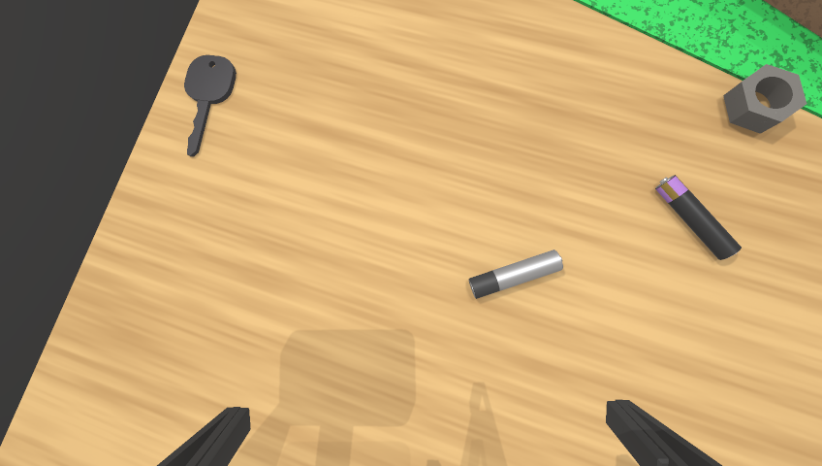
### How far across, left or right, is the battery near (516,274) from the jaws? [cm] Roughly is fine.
Best guess: 5 cm to the right.

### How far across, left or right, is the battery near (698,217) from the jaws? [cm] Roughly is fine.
Best guess: 13 cm to the right.

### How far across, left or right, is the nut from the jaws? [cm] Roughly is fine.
Best guess: 17 cm to the right.

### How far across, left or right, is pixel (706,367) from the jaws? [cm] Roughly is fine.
Best guess: 13 cm to the right.

